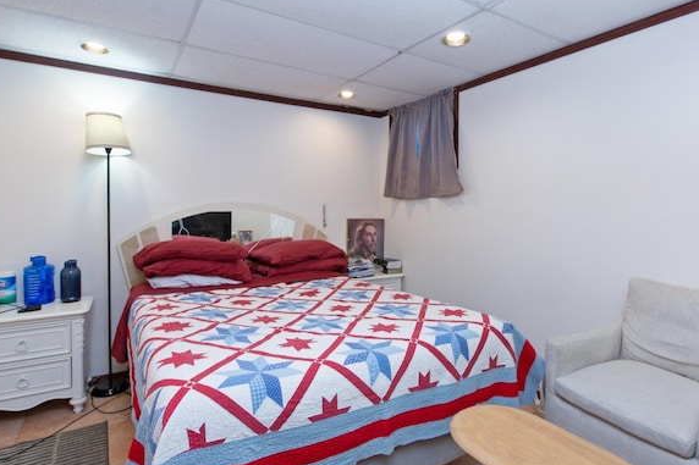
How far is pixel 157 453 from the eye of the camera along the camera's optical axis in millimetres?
1112

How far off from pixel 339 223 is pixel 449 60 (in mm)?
1855

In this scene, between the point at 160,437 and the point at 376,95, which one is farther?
the point at 376,95

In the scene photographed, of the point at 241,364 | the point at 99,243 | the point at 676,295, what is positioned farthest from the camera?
the point at 99,243

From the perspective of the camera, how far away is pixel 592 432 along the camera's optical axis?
1855 millimetres

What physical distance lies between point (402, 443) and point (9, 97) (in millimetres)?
3191

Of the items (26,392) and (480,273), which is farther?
(480,273)

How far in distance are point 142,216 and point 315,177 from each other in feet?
5.20

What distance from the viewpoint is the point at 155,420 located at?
47.0 inches

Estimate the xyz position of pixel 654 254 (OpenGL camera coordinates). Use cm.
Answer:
(169, -12, -222)

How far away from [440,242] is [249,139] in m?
1.94

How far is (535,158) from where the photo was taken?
2780 millimetres

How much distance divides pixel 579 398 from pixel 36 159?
3.58 m

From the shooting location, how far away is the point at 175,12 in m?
2.05

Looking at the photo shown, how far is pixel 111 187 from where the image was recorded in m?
2.86

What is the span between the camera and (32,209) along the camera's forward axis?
8.55 feet

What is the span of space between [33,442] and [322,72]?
116 inches

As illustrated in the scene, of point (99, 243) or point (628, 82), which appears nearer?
point (628, 82)

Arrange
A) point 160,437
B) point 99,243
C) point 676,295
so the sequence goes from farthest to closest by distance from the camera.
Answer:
point 99,243
point 676,295
point 160,437

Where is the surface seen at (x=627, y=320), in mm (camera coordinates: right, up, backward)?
(1561, -493, -2244)

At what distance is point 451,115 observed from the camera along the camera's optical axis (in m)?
3.32

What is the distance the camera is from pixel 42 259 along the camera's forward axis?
2.56 metres

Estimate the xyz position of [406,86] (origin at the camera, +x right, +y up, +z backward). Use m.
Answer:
(0.47, 1.23, -3.26)
